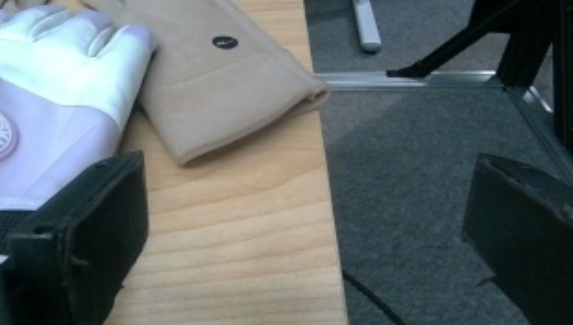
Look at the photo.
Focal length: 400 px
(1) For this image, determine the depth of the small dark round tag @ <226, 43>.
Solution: It's about 22.6 centimeters away.
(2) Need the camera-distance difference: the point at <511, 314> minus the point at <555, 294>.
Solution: It's 68.0 centimeters farther away.
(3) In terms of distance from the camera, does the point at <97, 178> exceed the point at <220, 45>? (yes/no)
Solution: No.
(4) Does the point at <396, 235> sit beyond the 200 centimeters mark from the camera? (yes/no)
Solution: No.
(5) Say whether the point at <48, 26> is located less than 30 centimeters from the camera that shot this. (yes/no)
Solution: Yes.
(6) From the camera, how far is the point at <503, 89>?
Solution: Roughly 124.4 centimeters.
